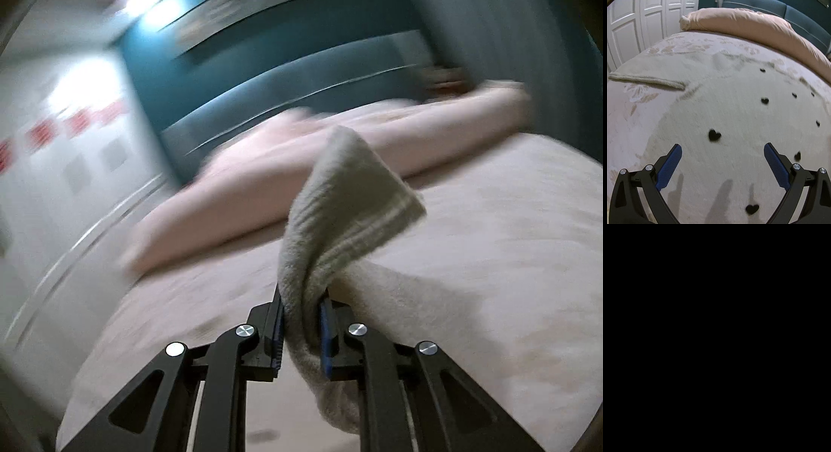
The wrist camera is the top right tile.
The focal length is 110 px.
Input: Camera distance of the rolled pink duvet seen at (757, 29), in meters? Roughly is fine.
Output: I'd estimate 0.50 meters.
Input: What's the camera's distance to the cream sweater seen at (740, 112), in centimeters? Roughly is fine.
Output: Close to 22 centimeters.
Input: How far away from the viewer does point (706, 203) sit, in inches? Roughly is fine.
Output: The camera is 4 inches from point (706, 203).
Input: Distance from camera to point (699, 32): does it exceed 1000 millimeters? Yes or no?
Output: no
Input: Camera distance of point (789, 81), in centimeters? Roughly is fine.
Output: Around 32 centimeters.
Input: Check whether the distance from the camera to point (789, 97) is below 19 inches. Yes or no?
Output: yes
